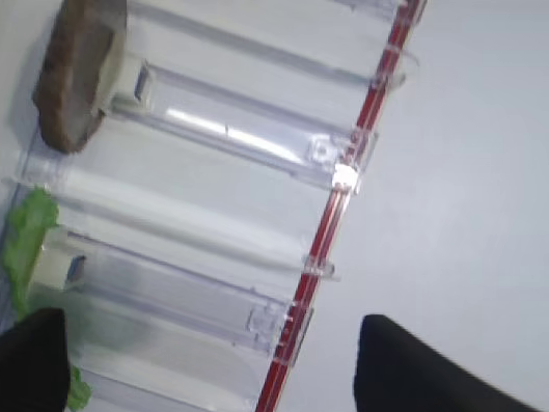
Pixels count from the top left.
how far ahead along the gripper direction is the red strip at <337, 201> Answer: around 18.4 centimeters
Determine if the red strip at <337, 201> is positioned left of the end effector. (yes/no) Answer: no
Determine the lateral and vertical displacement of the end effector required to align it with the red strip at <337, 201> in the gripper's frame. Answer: 7.2 centimeters right, 2.6 centimeters down
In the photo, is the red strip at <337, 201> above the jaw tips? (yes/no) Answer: yes
